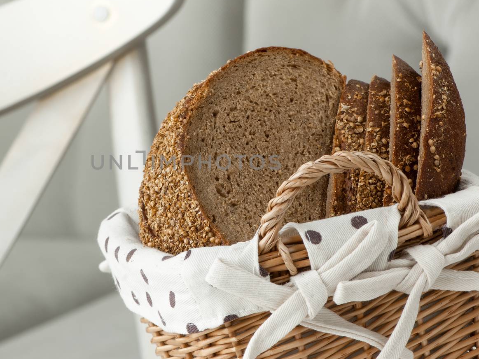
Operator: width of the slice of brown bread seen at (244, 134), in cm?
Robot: 11.7
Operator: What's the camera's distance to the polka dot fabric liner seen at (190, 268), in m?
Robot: 0.463
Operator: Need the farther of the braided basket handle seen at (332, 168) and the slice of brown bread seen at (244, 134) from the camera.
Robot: slice of brown bread
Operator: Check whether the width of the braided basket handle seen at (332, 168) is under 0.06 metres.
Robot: no
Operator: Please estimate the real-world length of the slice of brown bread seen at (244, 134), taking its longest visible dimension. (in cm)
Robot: 16.7
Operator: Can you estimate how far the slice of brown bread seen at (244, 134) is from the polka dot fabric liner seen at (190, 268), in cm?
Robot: 14.8
